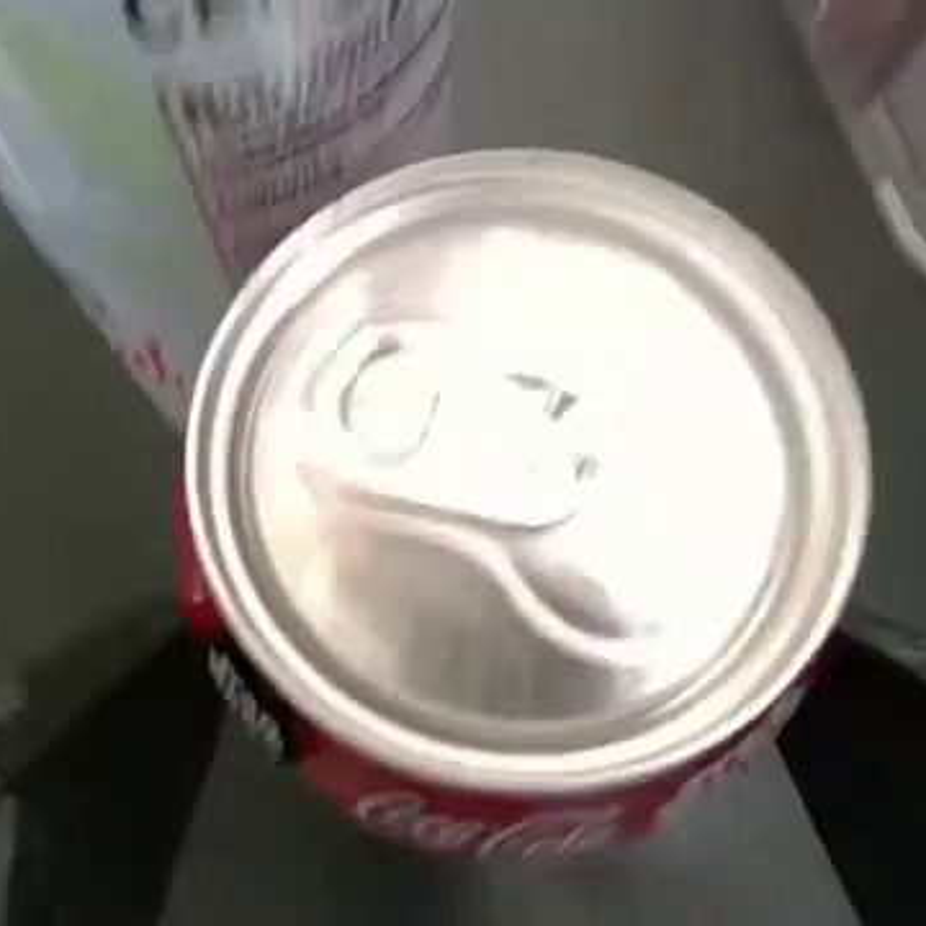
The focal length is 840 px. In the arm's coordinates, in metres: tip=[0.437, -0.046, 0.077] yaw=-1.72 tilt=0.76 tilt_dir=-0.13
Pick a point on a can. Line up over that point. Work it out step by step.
Can: at (528, 487)
Going straight down, the gripper lands at: (493, 610)
Gap right in the image ≈ 0.000 m
Gap up in the image ≈ 0.000 m
Image right, in the arm's axes = (cos(yaw), sin(yaw)) = (cos(-1.72), sin(-1.72)) = (-0.149, -0.989)
Image up, in the arm's axes = (-sin(yaw), cos(yaw)) = (0.989, -0.149)
Move = gap right × image right + gap up × image up = 0.000 × (-0.149, -0.989) + 0.000 × (0.989, -0.149) = (0.000, 0.000) m
Goal = tip + move = (0.437, -0.046) + (0.000, 0.000) = (0.437, -0.046) m
Length of the move = √(0.000² + 0.000²) = 0.000 m
Lined up already (within 0.02 m)? 0.000 < 0.02, so yes
